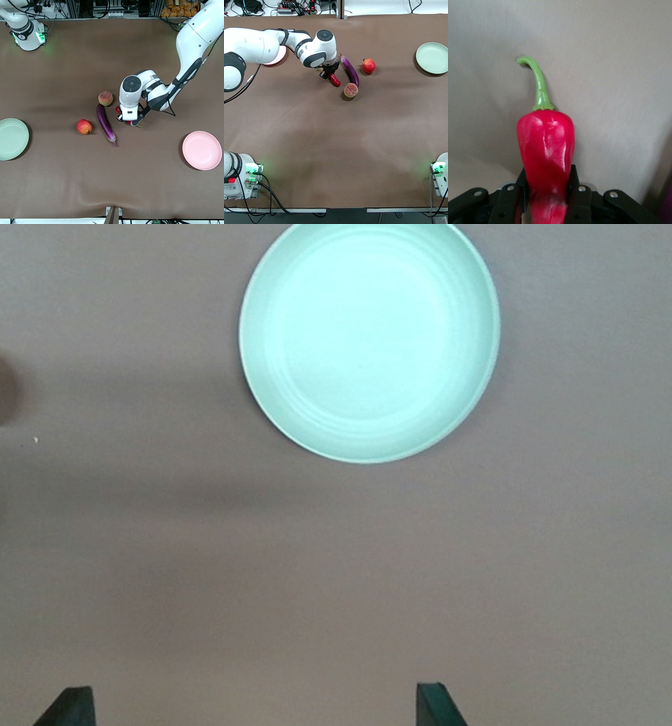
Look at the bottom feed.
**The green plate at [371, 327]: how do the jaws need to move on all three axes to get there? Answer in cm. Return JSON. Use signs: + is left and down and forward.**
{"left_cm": -8.5, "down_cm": -17.3, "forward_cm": 35.0}

